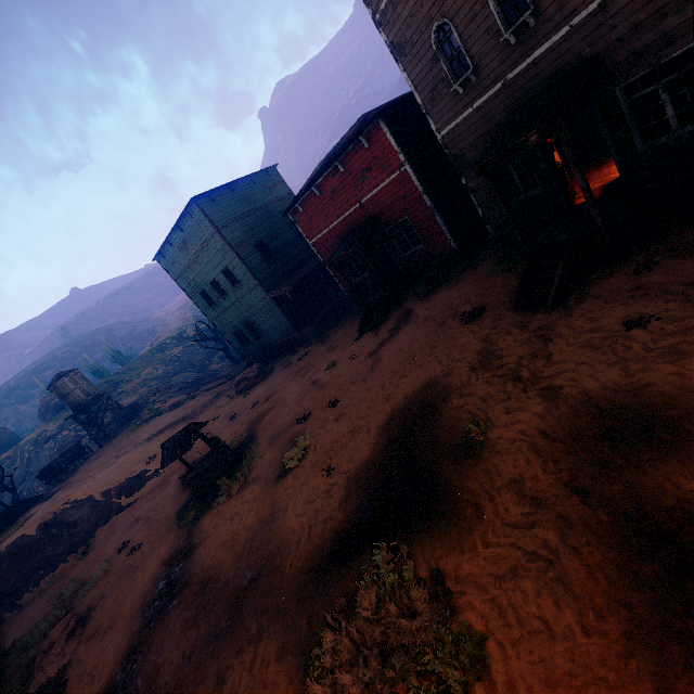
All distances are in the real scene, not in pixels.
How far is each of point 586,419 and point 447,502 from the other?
258cm

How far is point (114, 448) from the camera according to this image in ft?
88.0

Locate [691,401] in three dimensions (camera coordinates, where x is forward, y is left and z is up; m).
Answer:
(4.70, -4.66, -0.74)

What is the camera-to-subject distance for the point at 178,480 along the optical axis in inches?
641

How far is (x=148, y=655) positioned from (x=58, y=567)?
12786mm

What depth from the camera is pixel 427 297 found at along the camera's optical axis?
14352 mm

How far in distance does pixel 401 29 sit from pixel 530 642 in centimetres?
1474

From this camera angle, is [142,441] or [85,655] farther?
[142,441]

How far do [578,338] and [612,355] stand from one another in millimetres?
940

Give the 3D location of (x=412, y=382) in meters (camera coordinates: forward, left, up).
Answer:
(9.94, -1.88, -1.01)

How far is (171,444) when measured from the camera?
1279 centimetres

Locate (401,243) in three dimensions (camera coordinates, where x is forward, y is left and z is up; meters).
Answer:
(16.66, -2.63, 4.97)

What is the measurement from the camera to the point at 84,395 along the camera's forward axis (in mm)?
28422

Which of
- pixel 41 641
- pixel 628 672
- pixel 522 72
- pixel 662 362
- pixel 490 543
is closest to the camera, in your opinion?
pixel 628 672

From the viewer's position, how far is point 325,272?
2669 cm

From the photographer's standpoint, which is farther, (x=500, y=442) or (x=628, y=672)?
(x=500, y=442)

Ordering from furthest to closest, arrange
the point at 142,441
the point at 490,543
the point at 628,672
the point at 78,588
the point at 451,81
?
the point at 142,441 → the point at 78,588 → the point at 451,81 → the point at 490,543 → the point at 628,672

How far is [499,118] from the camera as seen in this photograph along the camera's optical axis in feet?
33.6

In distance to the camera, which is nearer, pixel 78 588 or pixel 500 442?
pixel 500 442

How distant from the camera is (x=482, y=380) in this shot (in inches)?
314

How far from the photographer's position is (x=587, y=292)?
8242mm

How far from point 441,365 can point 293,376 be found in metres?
10.6

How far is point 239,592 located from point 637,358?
8.85 m
